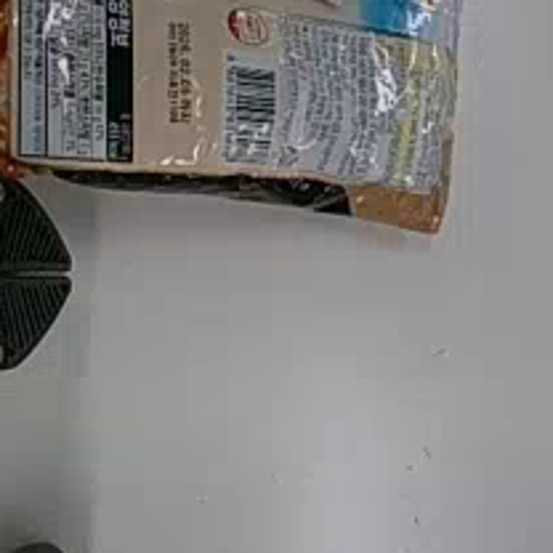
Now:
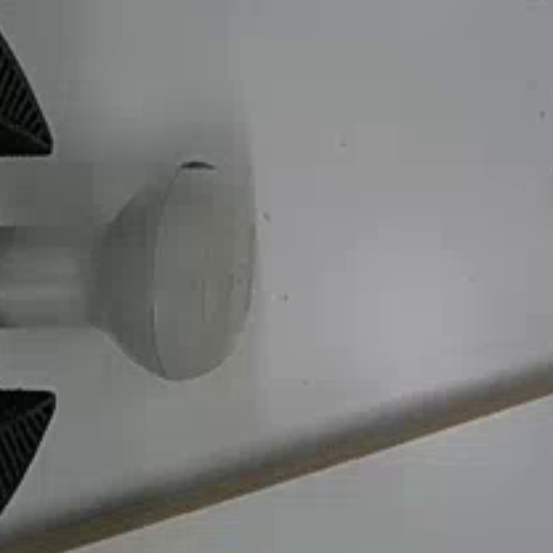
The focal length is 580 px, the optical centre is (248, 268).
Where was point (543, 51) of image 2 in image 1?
[419, 409]
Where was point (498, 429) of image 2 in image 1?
out of view
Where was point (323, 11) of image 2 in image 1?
[196, 378]
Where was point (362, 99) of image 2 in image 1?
[225, 460]
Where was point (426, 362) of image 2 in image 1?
out of view
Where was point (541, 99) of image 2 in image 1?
[410, 453]
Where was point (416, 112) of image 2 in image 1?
[279, 470]
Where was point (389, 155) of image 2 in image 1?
[245, 512]
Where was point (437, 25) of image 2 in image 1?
[314, 388]
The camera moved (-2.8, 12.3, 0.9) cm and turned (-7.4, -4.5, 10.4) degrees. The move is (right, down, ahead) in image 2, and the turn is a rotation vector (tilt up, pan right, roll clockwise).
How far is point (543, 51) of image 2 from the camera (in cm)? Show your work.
Match in image 1: (419, 409)
Lens distortion: small
With the camera's turn undone = (419, 409) rotated by (7.4, 4.5, -10.4) degrees = (482, 298)
Parallax in y = 298 - 51 = 247 px
Pixels from centre = 298 - 268 = 30 px
Depth = (focal length * move down - pixels from centre * move ahead) / parallax = (580 * 12.3 - 30 * 0.9) / 247 = (7134 - 27) / 247 = 7107 / 247 = 28.8 cm
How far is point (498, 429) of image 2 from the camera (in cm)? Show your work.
Match in image 1: out of view, so can't triangulate
Depth by eye ~ 28.1 cm
